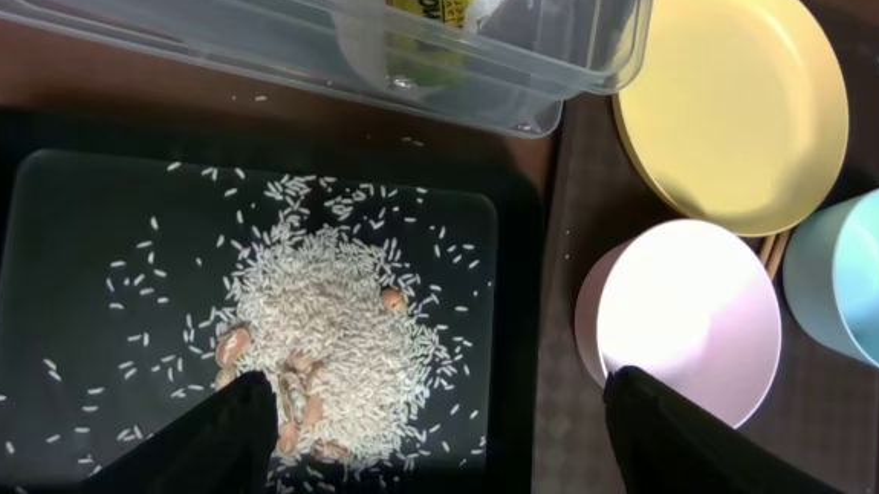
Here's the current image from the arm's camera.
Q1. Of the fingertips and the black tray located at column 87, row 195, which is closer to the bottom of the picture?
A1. the fingertips

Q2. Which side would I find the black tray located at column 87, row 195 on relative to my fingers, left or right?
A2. left

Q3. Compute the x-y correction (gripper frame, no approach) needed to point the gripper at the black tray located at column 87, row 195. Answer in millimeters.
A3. left by 172 / down by 24

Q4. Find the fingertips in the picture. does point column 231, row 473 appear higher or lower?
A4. lower

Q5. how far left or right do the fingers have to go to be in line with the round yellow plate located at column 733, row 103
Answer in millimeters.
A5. right by 209

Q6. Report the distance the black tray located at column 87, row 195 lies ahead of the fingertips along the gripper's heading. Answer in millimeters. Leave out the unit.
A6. 153

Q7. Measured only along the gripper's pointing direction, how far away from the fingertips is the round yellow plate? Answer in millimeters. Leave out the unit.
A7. 277

